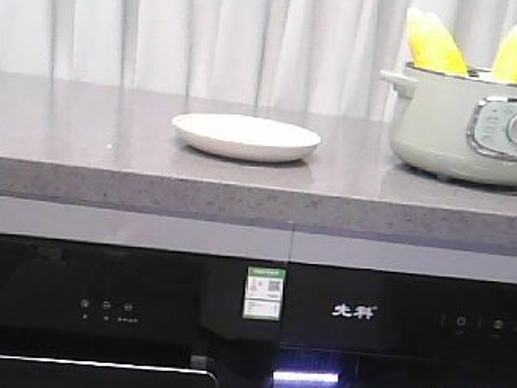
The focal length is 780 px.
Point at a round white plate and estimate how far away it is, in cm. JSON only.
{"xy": [225, 143], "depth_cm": 95.5}
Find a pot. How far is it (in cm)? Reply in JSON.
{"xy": [476, 128], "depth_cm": 96.9}
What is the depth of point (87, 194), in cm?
86.8
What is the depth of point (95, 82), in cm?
144.8
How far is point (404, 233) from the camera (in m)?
0.906
